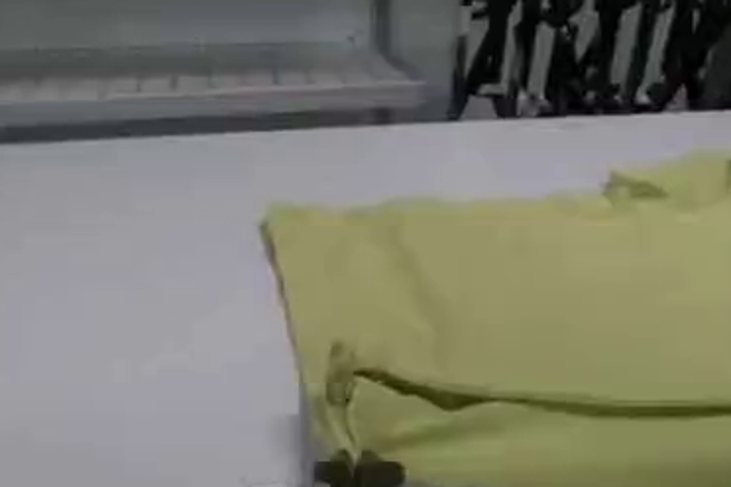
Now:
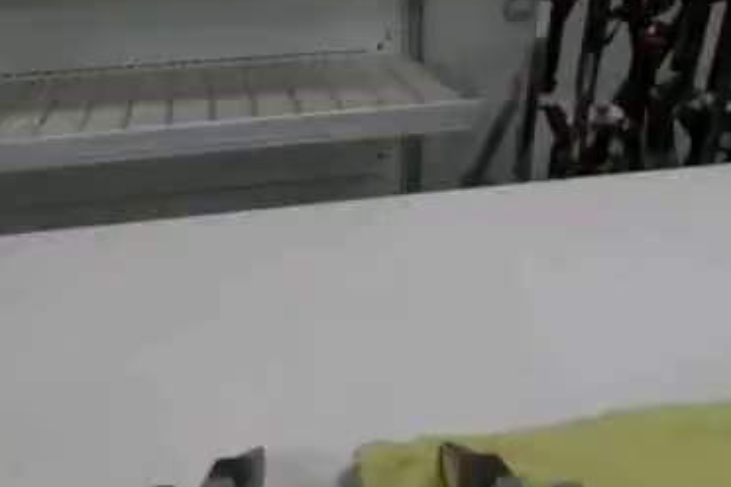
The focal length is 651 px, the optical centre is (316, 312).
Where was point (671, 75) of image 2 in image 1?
[592, 71]
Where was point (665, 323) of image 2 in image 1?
[471, 188]
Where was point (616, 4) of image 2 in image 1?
[544, 10]
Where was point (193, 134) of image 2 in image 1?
[195, 100]
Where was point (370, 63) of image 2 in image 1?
[341, 53]
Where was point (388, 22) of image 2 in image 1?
[358, 21]
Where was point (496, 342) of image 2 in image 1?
[368, 193]
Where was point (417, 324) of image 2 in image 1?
[325, 185]
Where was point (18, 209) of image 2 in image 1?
hidden
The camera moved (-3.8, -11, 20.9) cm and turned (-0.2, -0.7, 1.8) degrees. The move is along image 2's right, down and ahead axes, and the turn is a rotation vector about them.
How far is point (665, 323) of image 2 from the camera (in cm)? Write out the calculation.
In image 1: (471, 188)
Lens distortion: small
Without the rotation = (471, 188) rotated by (0.2, 0.7, -1.8) degrees = (476, 180)
Shift in x = 476 - 665 = -189 px
Pixels from centre = 476 - 316 = 160 px
Depth = (focal length · move right - pixels from centre · move ahead) / shift = (651 · (-3.8) - 160 · 20.9) / (-189) = (-2473.8 - 3344) / (-189) = -5817.8 / (-189) = 30.8 cm
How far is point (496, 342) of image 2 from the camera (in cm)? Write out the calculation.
In image 1: (368, 193)
Lens distortion: small
Without the rotation = (368, 193) rotated by (0.2, 0.7, -1.8) degrees = (372, 189)
Shift in y = 189 - 342 = -153 px
Pixels from centre = 189 - 312 = -123 px
Depth = (focal length · move down - pixels from centre · move ahead) / shift = (651 · (-11) - (-123) · 20.9) / (-153) = (-7161 - (-2570.7)) / (-153) = -4590.3 / (-153) = 30.0 cm
